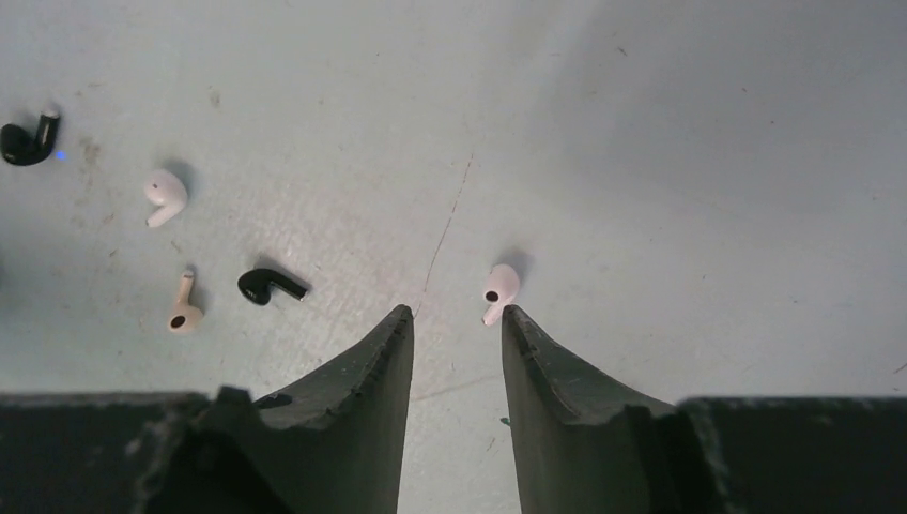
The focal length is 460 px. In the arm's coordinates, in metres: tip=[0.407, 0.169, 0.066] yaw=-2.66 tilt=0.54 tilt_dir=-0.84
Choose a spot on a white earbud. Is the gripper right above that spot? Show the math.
White earbud: pixel (502, 284)
Spot straight below the gripper: (475, 251)
Error right in the picture ≈ 0.012 m
Error up in the picture ≈ -0.011 m
Picture right, in the arm's axes = (cos(yaw), sin(yaw)) = (cos(-2.66), sin(-2.66)) = (-0.886, -0.463)
Picture up, in the arm's axes = (-sin(yaw), cos(yaw)) = (0.463, -0.886)
Move = error right × picture right + error up × picture up = 0.012 × (-0.886, -0.463) + (-0.011) × (0.463, -0.886) = (-0.016, 0.004) m
New position = tip + move = (0.407, 0.169) + (-0.016, 0.004) = (0.391, 0.173) m
Distance to move = √((-0.016)² + 0.004²) = 0.016 m
Lined up (within 0.02 m)? 0.016 < 0.02, so yes
